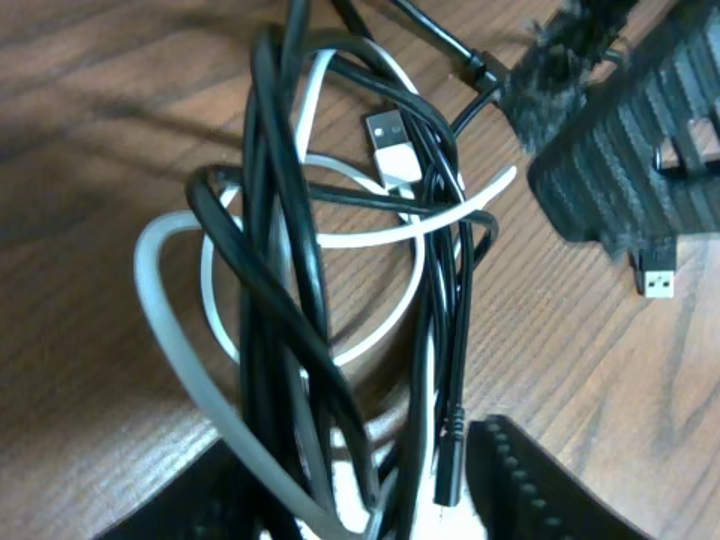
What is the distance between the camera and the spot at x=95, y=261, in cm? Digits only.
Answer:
13.5
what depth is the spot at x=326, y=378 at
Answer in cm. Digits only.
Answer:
8.6
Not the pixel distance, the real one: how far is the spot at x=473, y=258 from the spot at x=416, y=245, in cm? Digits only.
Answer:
2.3
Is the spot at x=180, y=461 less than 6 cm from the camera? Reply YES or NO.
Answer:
NO
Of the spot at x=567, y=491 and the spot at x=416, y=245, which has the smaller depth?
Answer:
spot at x=567, y=491
